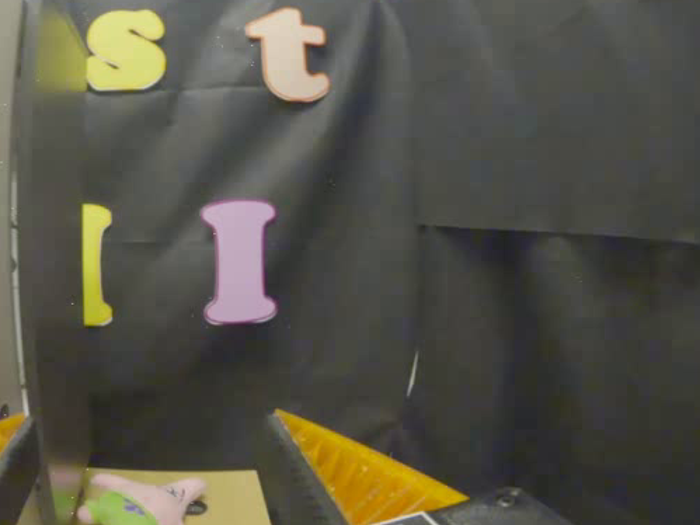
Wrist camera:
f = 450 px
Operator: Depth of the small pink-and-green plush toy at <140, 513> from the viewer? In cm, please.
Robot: 57.1 centimeters
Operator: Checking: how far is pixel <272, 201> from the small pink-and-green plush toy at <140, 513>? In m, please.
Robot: 0.727 meters
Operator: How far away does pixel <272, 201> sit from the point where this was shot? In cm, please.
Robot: 92.8 centimeters
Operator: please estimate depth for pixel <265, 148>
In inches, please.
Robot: 36.2 inches
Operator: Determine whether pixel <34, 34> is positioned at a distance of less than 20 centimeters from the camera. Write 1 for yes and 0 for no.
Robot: 0
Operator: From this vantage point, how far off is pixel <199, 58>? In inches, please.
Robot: 33.4 inches
